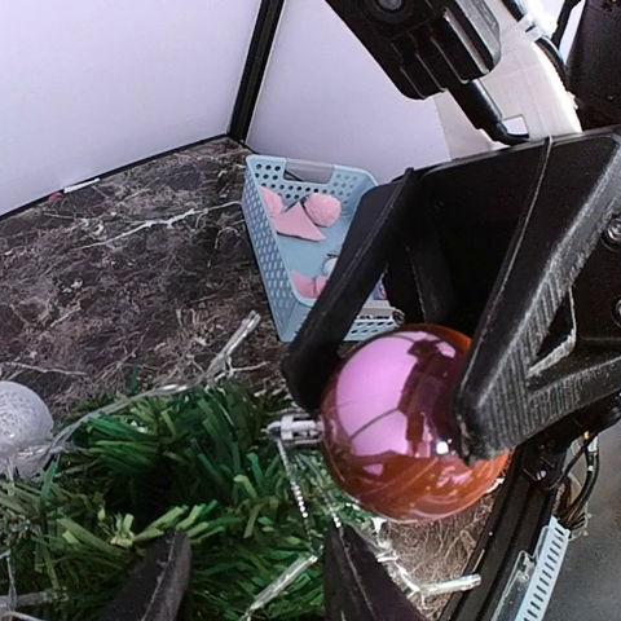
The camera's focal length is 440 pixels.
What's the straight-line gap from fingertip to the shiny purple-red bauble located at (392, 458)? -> 1.5 inches
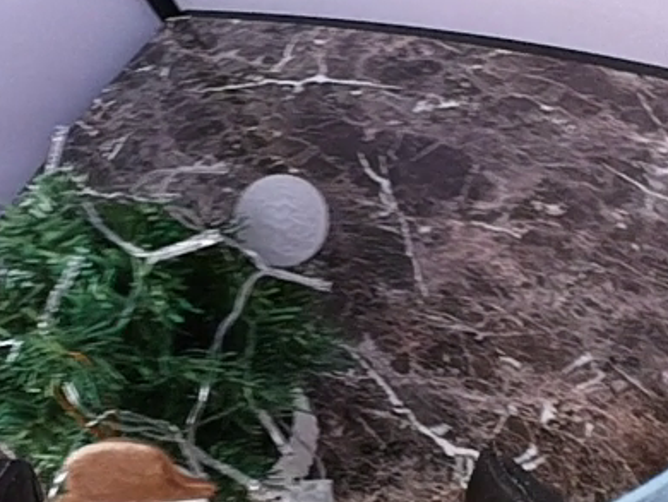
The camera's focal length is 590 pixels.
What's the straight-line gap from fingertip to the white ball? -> 8.4 inches
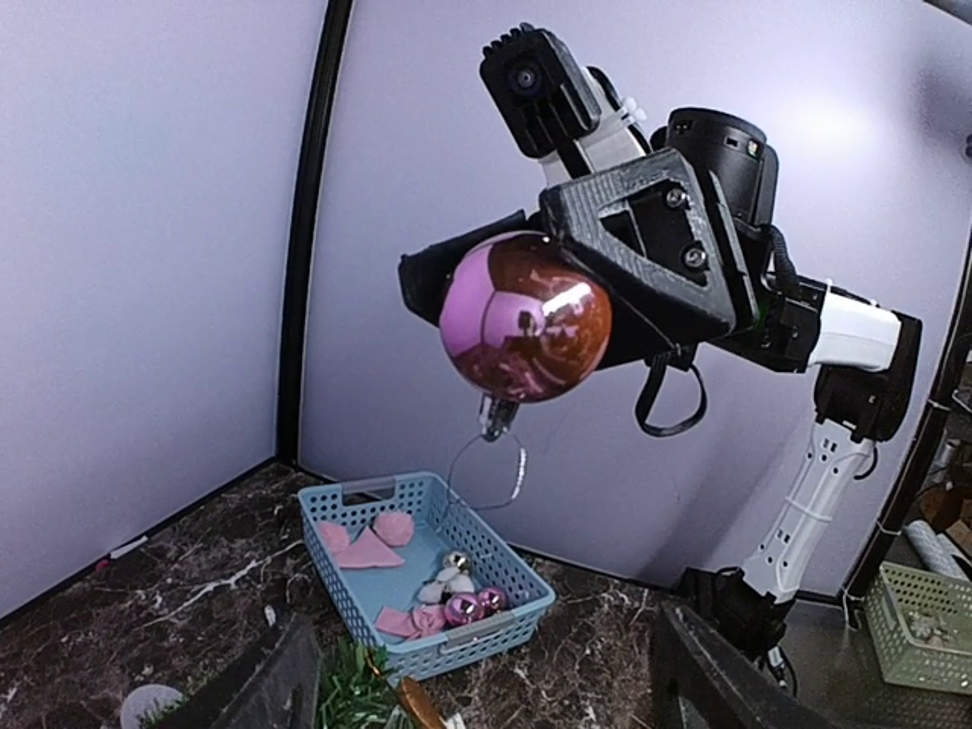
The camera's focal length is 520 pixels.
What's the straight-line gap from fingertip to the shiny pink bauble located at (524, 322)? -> 3.0 inches
